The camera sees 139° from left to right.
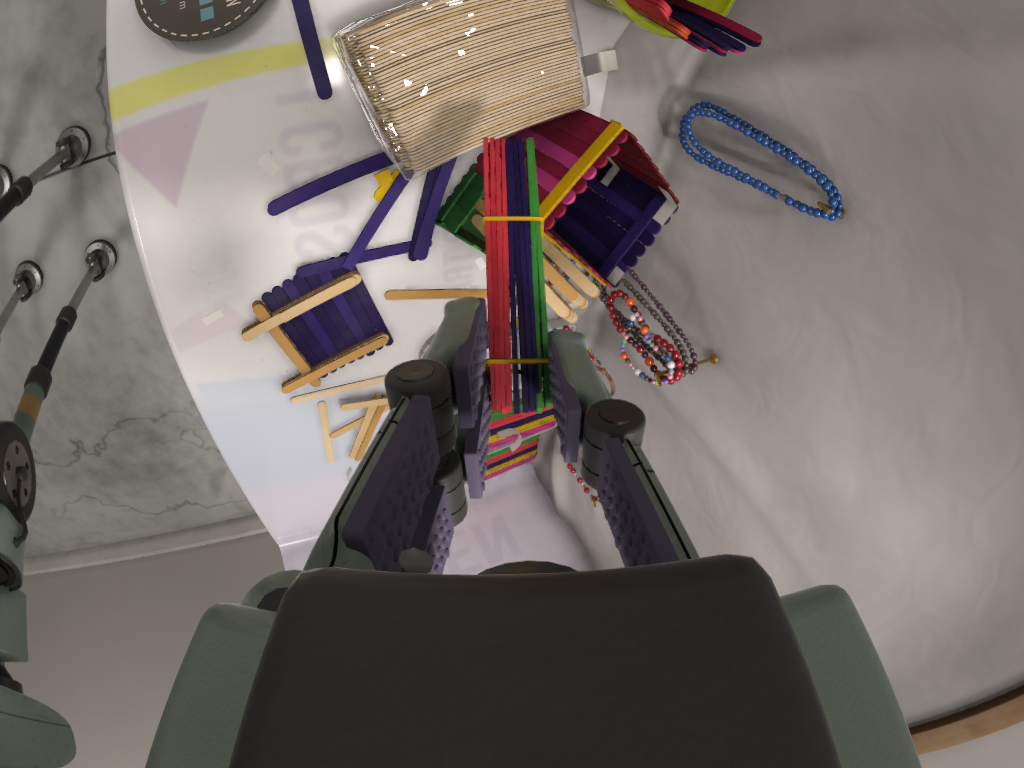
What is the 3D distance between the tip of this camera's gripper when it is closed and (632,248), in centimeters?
20.2

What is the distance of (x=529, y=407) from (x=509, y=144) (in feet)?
0.350

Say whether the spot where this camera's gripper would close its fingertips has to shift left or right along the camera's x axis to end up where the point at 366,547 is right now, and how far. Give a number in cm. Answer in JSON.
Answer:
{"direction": "left", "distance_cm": 2.3}

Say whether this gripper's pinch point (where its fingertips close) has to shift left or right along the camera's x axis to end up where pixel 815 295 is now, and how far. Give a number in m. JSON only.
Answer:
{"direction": "right", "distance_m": 0.239}

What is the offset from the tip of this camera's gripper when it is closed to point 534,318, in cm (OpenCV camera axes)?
(0.5, -2.1, 0.8)

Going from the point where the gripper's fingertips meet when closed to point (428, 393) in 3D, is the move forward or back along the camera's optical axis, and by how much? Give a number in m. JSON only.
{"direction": "back", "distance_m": 0.045}

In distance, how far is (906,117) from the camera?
6.01 inches

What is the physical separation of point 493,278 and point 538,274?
0.016m

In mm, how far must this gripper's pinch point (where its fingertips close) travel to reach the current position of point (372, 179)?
224

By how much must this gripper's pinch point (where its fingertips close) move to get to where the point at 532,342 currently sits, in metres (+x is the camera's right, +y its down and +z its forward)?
(0.005, -0.013, 0.007)

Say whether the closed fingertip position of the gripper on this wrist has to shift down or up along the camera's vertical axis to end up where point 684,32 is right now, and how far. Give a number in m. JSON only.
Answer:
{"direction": "up", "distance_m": 0.193}

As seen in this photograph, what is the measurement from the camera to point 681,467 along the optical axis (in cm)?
44.2

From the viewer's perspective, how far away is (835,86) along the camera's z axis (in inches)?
7.42

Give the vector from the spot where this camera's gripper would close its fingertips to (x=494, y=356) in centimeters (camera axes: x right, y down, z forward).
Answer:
(-0.8, -0.8, 0.6)

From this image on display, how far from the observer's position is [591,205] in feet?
1.042

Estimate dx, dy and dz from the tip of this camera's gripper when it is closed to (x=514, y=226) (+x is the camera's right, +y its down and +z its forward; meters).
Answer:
(-0.001, -0.056, 0.014)

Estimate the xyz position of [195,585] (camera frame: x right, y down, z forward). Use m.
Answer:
(-1.410, 0.898, 1.350)

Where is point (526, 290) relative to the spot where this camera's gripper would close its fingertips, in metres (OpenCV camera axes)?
(0.003, -0.031, 0.009)

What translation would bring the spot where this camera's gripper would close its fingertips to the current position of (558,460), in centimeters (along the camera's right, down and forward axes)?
(7.0, 11.9, 50.9)

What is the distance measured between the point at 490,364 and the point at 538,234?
0.051 metres
